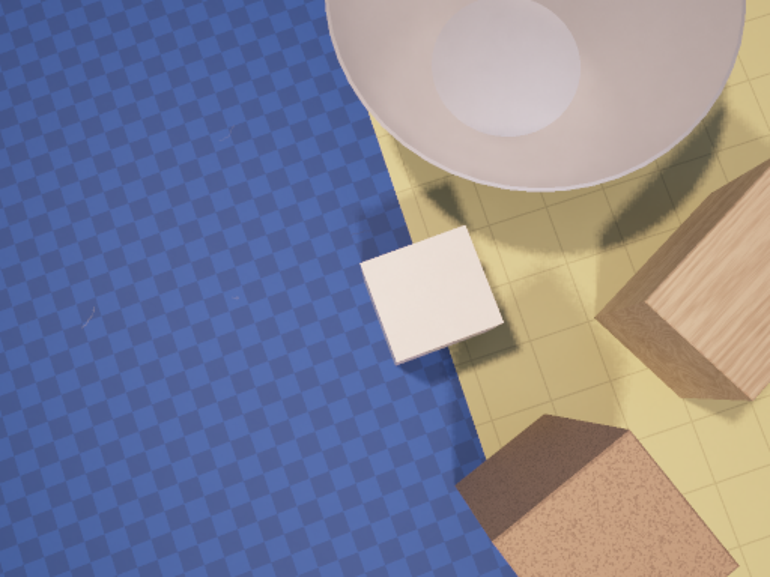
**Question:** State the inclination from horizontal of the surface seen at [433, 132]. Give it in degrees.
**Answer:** 55

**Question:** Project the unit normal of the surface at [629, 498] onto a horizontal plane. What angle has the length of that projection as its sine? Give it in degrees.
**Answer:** 0

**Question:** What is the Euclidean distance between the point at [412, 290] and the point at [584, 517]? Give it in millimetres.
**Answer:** 108

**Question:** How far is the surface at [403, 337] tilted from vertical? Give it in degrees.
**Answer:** 90

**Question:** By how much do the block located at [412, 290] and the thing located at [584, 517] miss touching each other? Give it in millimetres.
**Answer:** 45

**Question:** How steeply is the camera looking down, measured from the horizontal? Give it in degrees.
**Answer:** 82

